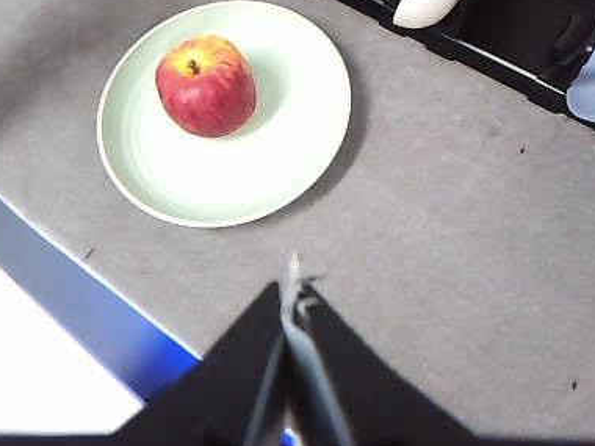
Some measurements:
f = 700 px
1. Length of the straight line joining the spot at pixel (533, 290) and the green plate at (282, 138) in cm? Leave out the unit.
21.0
2. Can you estimate how far the spot at pixel (522, 332) is from the spot at pixel (432, 11) in cm? Leave out the unit.
21.9
3. Work out how far the spot at pixel (173, 180) is from the spot at pixel (334, 340). I need it in cm. Leave out the unit.
44.9
4. I need to know which is nearer the camera, the green plate at (282, 138) or the spot at pixel (334, 340).
spot at pixel (334, 340)
5. please estimate depth for the spot at pixel (533, 290)
I need it in cm. Leave out the unit.
48.1
6. Depth order question: does the spot at pixel (202, 341) come after the spot at pixel (270, 343) going away from the camera?
Yes
7. How long would a straight line from the spot at pixel (202, 341) to the spot at pixel (270, 343) be in cm? Leave out the unit.
40.6
